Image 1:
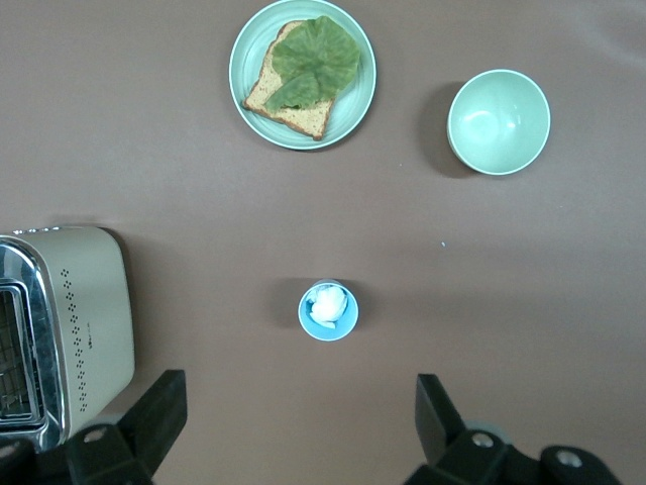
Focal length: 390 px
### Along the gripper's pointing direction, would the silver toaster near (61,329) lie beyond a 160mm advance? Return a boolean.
True

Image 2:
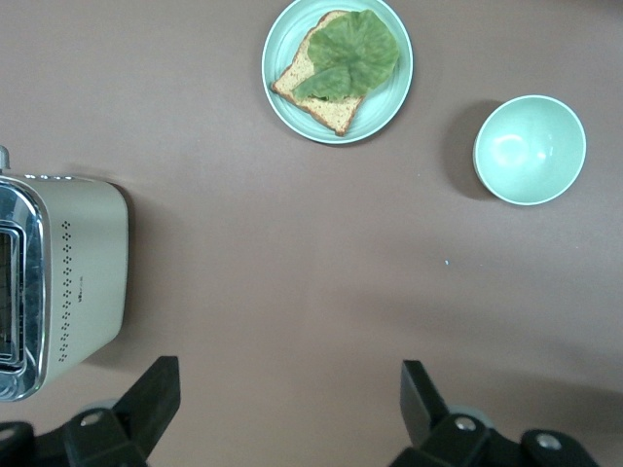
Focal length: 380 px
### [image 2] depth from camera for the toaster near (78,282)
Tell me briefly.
Depth: 450mm.

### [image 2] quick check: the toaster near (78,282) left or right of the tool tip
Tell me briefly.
From what I can see, left.

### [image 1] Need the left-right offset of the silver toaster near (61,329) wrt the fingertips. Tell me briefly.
Something like 276mm to the left.

